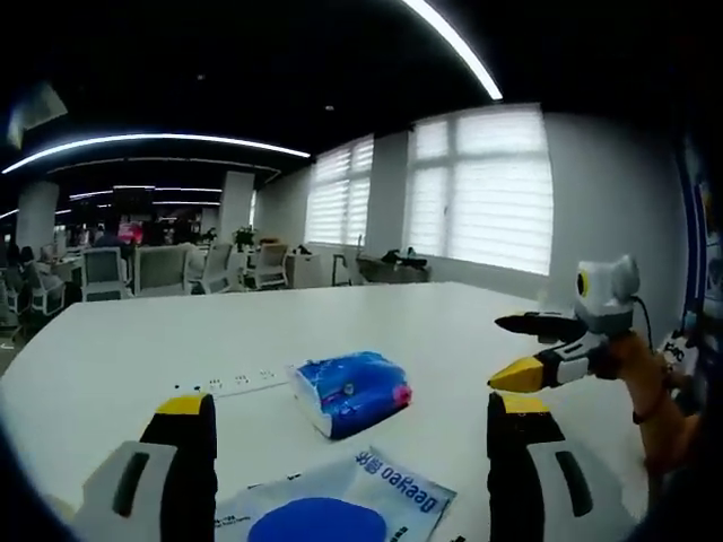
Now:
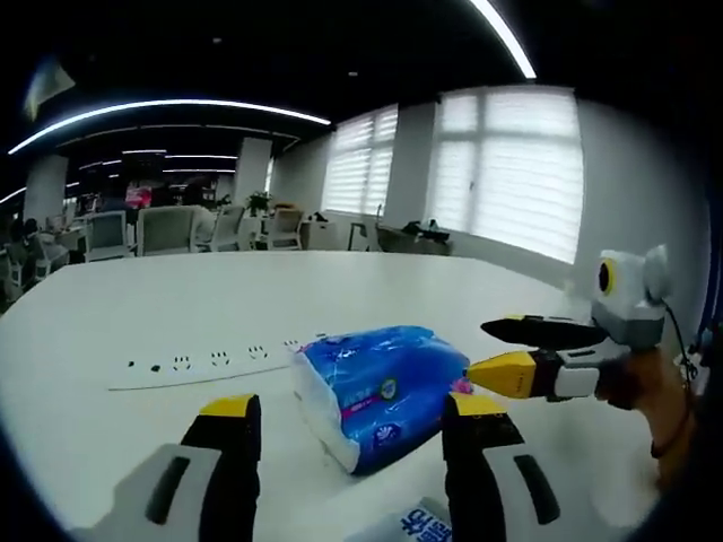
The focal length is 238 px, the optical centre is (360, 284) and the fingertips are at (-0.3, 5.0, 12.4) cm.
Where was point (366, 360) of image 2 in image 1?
[334, 372]
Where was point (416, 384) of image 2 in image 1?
[366, 386]
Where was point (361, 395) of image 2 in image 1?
[332, 391]
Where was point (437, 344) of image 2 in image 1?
[380, 362]
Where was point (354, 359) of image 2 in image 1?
[327, 372]
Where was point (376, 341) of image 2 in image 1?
[341, 362]
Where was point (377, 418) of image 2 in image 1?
[342, 404]
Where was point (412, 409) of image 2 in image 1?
[364, 400]
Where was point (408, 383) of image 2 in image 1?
[361, 385]
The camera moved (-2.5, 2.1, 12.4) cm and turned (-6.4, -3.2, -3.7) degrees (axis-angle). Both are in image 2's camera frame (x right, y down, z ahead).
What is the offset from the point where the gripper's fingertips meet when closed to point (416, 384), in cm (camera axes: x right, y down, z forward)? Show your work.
In image 1: (366, 386)
Lens distortion: too large to triangulate
Estimated depth ≈ 15.9 cm
Right of the camera ≈ 4.1 cm
Down from the camera ≈ 7.2 cm
From the fingertips = (right, down, depth) - fingertips = (4.1, 7.2, 15.9) - (-0.3, 5.0, 12.4) = (4.4, 2.2, 3.5) cm
Would closing now pinch that exact spot? no
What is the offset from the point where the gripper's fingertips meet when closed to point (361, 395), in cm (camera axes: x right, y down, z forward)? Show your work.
In image 1: (332, 391)
Lens distortion: too large to triangulate
Estimated depth ≈ 13.6 cm
Right of the camera ≈ 0.1 cm
Down from the camera ≈ 6.8 cm
From the fingertips = (right, down, depth) - fingertips = (0.1, 6.8, 13.6) - (-0.3, 5.0, 12.4) = (0.4, 1.8, 1.2) cm
Would closing now pinch that exact spot? maybe
